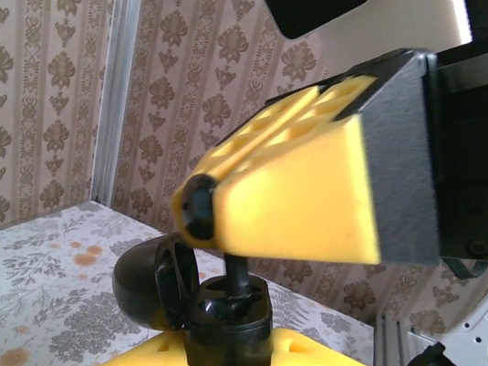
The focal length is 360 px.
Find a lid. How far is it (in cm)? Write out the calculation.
Location: (147, 283)
Edges: (155, 238), (155, 329)
Size in pixels = 329 - 238 = 91 px
Real size ≈ 2.0 cm
Distance from the camera = focal length × real size / size in pixels = 360 × 2.0 / 91 = 7.9 cm
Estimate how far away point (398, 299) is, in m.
0.727
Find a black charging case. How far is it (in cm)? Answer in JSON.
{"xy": [228, 351], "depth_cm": 7.2}
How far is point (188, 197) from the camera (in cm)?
8.1
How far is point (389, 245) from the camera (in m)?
0.085
